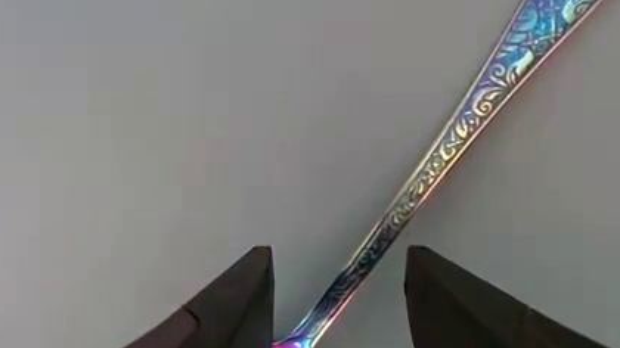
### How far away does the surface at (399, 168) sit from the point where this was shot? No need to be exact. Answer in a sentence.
From where the picture was taken, the surface at (399, 168) is about 0.13 m away.

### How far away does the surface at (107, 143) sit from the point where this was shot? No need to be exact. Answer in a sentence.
From where the picture was taken, the surface at (107, 143) is about 0.14 m away.

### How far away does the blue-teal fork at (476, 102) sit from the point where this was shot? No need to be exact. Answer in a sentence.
From where the picture was taken, the blue-teal fork at (476, 102) is about 0.12 m away.

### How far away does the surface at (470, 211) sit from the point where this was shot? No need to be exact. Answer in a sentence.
From where the picture was taken, the surface at (470, 211) is about 0.12 m away.

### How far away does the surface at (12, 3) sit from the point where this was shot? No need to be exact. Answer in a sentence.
From where the picture was taken, the surface at (12, 3) is about 0.14 m away.

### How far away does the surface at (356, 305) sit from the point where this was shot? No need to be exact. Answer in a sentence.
From where the picture was taken, the surface at (356, 305) is about 0.13 m away.

